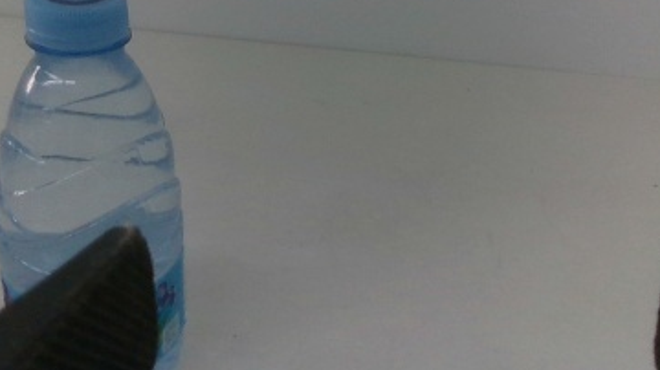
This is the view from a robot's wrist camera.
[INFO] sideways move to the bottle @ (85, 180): left by 9.8 cm
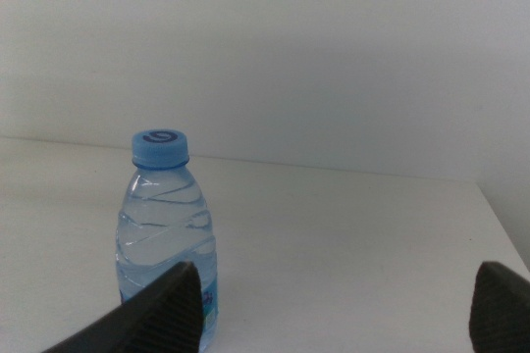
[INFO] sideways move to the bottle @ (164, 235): left by 9.8 cm
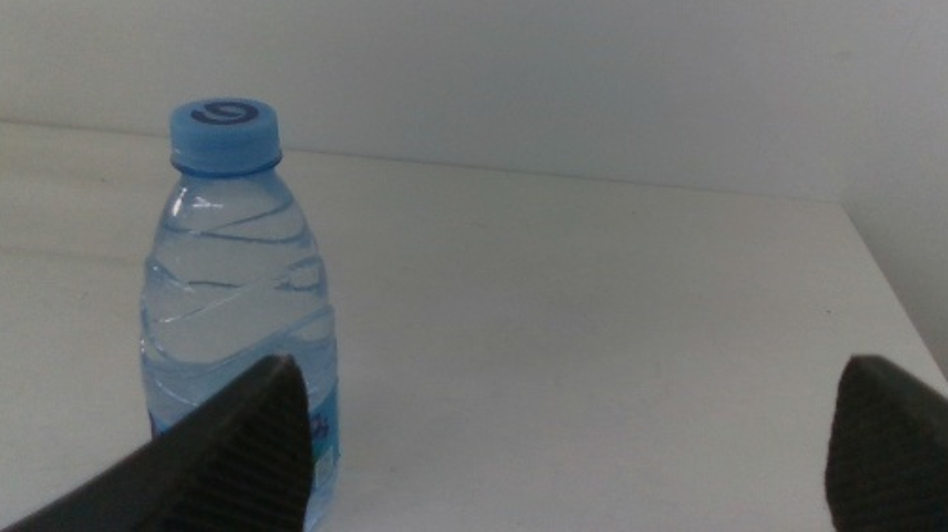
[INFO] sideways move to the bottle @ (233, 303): left by 9.9 cm
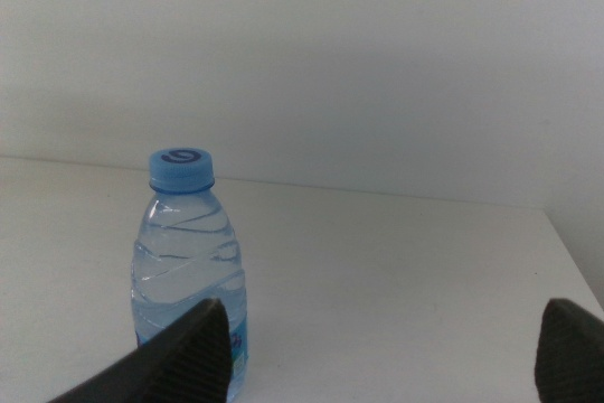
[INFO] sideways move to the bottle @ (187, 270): left by 9.8 cm
